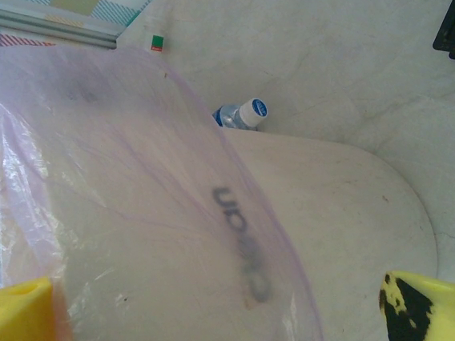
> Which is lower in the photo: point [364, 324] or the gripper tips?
point [364, 324]
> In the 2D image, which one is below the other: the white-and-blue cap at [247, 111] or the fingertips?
the fingertips
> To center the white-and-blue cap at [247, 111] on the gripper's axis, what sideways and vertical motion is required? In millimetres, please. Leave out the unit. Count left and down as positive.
(-27, 36)
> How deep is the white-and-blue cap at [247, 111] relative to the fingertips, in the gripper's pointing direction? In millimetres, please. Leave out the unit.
318
